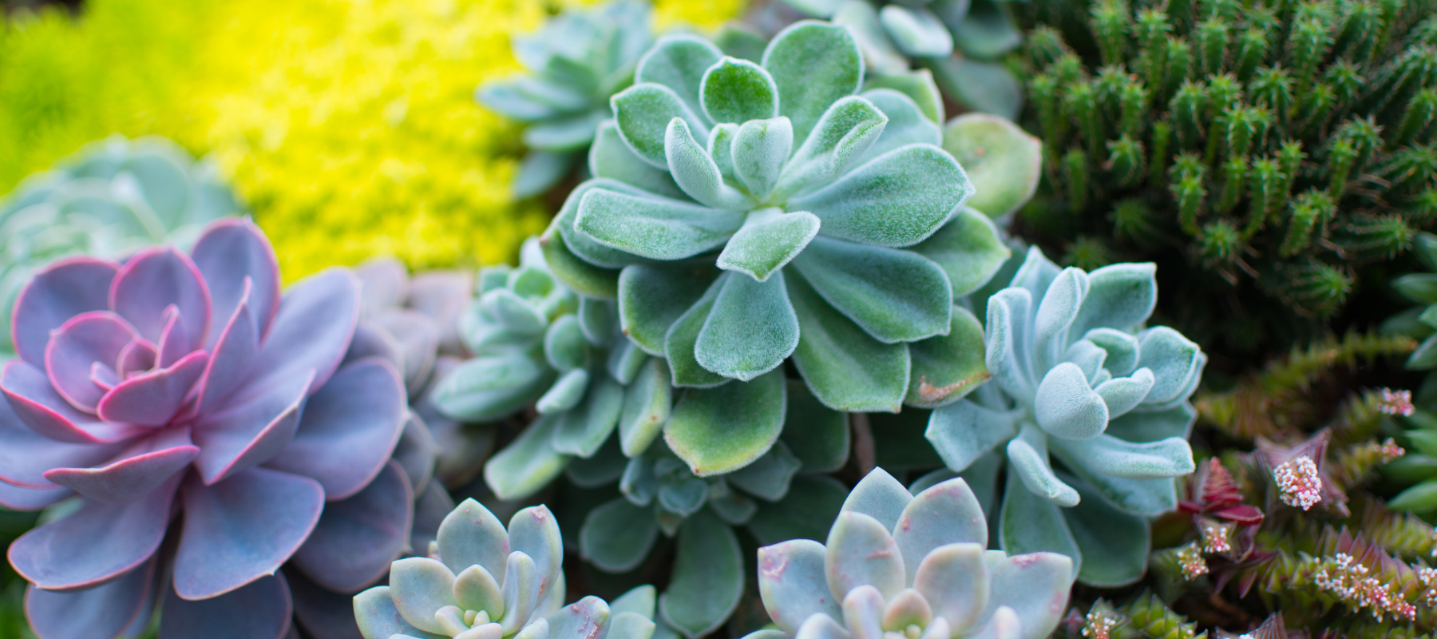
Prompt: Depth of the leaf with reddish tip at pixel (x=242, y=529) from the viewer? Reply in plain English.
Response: I'd estimate 23.2 centimetres.

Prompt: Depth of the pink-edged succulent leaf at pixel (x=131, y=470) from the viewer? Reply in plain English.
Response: I'd estimate 21.3 centimetres.

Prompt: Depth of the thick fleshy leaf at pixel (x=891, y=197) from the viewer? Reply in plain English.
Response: I'd estimate 20.8 centimetres.

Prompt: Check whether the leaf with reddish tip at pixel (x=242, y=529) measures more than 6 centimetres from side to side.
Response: no

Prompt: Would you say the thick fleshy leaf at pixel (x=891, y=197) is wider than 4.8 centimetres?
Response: no

